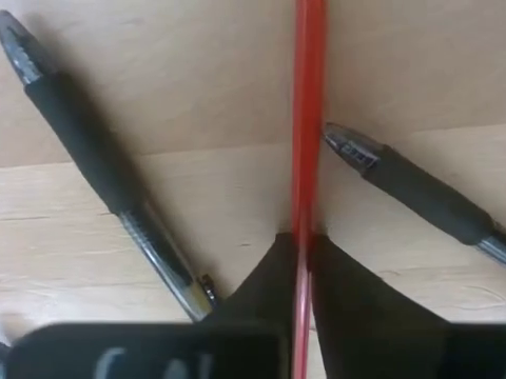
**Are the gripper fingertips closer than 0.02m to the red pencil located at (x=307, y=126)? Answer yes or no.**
no

